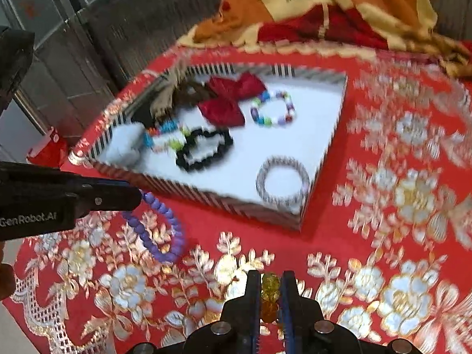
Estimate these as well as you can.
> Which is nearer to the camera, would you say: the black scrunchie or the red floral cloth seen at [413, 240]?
red floral cloth
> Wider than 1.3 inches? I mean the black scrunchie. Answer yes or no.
yes
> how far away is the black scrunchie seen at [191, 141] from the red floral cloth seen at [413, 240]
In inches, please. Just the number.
10.6
